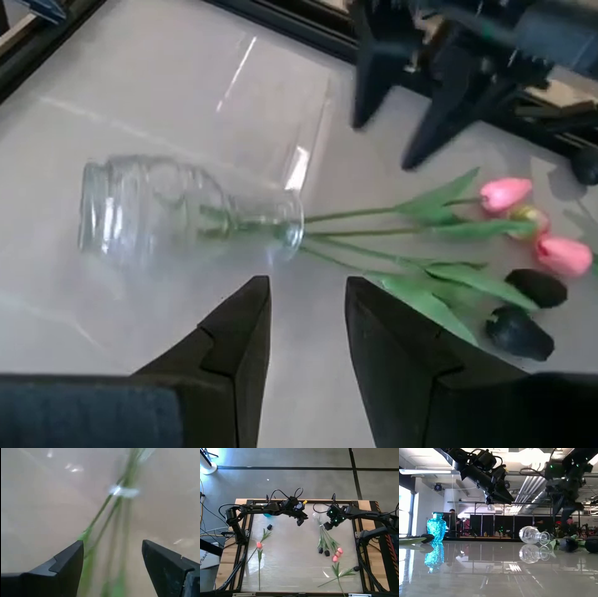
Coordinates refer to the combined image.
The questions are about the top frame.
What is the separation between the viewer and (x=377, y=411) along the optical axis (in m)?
0.082

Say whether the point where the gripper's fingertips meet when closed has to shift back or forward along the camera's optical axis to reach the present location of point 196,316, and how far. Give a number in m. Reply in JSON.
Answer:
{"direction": "forward", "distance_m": 0.148}

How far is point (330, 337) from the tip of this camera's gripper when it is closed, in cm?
18.2

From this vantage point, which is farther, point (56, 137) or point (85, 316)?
point (56, 137)

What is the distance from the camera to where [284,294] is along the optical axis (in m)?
0.287

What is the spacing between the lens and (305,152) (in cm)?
36.8

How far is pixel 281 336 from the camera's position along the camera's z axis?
27.0 cm

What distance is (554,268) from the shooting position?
386 mm

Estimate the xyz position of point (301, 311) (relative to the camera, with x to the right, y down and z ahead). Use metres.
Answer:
(0.002, 0.062, 0.284)

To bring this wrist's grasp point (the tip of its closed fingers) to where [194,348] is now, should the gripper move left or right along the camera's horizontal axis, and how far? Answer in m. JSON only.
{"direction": "left", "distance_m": 0.021}

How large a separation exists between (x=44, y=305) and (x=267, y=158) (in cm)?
20.2

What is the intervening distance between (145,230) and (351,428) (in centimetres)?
18.6

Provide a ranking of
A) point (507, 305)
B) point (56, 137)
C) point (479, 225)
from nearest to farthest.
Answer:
point (56, 137)
point (507, 305)
point (479, 225)

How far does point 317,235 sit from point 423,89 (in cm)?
25.9

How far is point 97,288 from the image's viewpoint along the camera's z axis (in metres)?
0.246

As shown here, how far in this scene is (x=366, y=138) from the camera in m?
0.406

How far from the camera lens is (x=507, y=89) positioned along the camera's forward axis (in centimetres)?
20.8

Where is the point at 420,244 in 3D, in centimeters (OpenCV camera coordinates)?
(10.4, 1.8, 35.5)

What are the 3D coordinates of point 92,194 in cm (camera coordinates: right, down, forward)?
(-14.1, -2.0, 26.7)

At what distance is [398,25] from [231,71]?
0.195m

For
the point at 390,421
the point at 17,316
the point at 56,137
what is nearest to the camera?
the point at 390,421

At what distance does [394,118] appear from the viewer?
17.32 inches

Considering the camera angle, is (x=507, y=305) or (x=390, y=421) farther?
(x=507, y=305)

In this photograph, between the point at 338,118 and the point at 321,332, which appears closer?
the point at 321,332

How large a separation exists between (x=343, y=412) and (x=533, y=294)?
0.658 feet

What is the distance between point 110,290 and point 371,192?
231mm

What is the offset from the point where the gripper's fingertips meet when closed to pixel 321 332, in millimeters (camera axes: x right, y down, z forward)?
(12, 55, 172)
